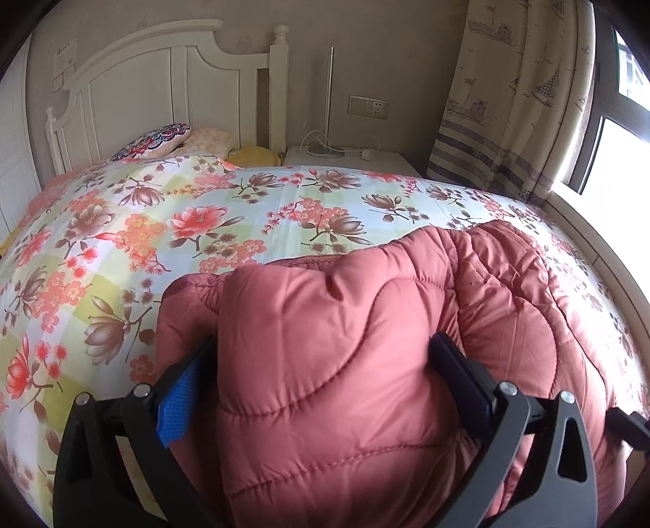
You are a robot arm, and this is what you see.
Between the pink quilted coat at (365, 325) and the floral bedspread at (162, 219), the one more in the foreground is the pink quilted coat.
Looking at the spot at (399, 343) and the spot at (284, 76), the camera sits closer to the spot at (399, 343).
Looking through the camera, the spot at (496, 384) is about 2.6 inches away.
